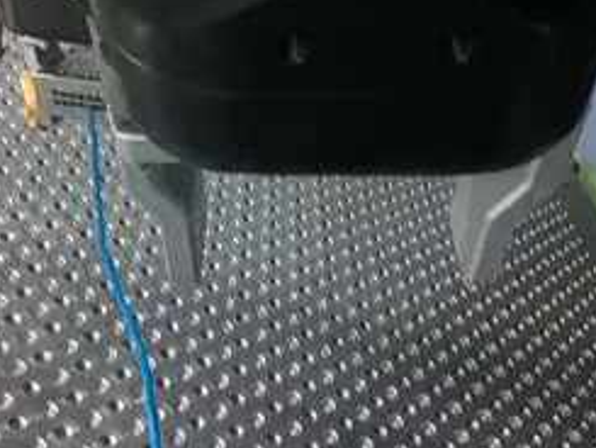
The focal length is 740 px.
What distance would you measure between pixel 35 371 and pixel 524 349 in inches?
12.55

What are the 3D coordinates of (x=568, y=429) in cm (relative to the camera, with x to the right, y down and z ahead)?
(16.4, 12.5, 45.7)

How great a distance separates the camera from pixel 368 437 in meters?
0.396

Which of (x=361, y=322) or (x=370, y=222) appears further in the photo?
(x=370, y=222)

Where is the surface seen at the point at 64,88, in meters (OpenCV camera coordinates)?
(-0.102, -0.059, 0.321)

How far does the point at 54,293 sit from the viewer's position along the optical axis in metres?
0.396

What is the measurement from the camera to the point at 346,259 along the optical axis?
51.6 centimetres

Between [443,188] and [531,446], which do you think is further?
[443,188]

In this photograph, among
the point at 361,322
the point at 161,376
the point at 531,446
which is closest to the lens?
the point at 161,376

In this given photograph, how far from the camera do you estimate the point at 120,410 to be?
35.3cm

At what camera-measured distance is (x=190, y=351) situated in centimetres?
39.9

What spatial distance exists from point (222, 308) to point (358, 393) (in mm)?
92

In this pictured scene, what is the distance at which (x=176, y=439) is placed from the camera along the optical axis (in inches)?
14.06

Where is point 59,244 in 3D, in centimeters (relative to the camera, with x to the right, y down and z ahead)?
(-13.8, 1.2, 42.6)

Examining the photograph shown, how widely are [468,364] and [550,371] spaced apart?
0.063 metres

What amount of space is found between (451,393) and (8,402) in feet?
0.818

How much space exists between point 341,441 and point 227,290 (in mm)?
115

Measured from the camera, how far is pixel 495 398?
17.97 inches

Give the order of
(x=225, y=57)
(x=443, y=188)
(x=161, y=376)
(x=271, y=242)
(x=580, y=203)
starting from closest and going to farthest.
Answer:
(x=225, y=57), (x=161, y=376), (x=271, y=242), (x=443, y=188), (x=580, y=203)

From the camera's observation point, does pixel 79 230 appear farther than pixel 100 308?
Yes

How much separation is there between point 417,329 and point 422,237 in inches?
4.43

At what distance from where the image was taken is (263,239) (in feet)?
1.642

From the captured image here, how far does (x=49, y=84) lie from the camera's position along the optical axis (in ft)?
1.051
